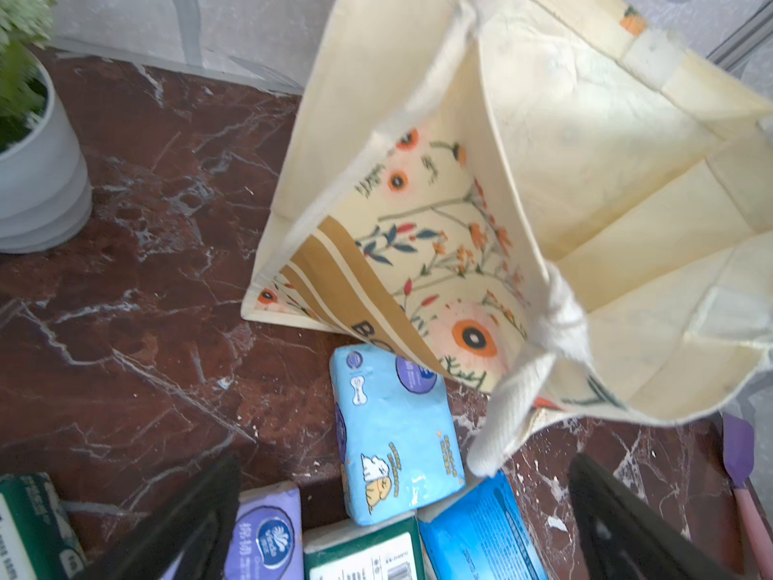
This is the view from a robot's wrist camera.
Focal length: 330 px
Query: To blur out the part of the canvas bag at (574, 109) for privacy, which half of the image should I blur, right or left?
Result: right
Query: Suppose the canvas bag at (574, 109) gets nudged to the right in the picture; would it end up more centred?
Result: no
